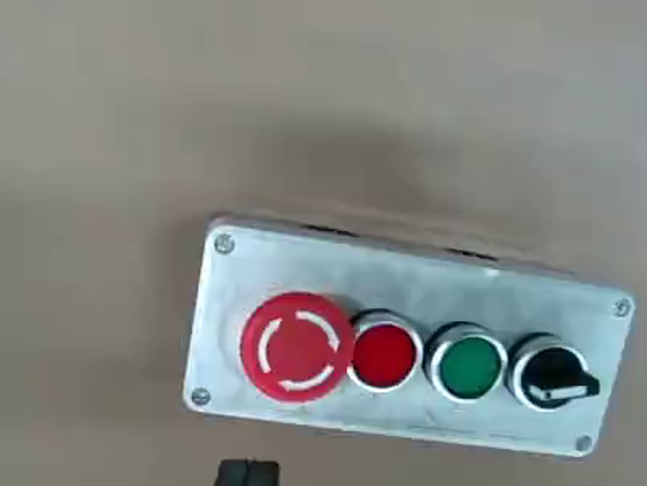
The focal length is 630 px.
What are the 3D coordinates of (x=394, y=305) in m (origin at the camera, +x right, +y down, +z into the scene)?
(0.025, 0.023, 0.227)

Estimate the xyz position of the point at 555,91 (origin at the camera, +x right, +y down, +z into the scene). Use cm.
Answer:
(10.6, -6.9, 30.0)

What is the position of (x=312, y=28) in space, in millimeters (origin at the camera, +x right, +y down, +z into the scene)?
(-5, -92, 278)

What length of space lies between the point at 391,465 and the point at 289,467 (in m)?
0.051

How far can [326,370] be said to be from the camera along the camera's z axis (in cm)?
20.9

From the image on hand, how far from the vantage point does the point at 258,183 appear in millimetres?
282

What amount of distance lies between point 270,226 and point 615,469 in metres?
0.237

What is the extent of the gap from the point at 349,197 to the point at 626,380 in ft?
0.572

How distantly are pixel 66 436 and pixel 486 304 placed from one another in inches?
7.76

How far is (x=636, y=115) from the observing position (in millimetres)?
308

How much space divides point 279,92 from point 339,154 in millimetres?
38

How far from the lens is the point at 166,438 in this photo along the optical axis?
0.287 metres

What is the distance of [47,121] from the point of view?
0.862ft

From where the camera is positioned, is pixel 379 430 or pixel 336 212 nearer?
pixel 379 430

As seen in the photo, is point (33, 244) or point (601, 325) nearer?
point (601, 325)

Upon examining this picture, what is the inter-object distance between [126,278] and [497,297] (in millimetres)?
158

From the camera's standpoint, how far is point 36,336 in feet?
0.892

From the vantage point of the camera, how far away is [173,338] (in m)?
0.283

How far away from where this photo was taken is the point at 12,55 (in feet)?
0.844

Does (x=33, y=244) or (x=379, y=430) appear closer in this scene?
(x=379, y=430)

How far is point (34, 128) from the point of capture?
26.2cm
